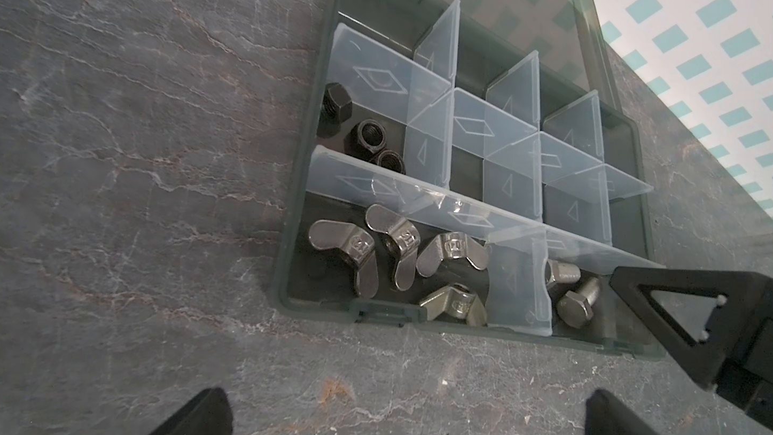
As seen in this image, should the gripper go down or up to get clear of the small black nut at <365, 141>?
Down.
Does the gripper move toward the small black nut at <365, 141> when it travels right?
No.
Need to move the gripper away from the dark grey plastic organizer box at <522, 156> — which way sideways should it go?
Left.
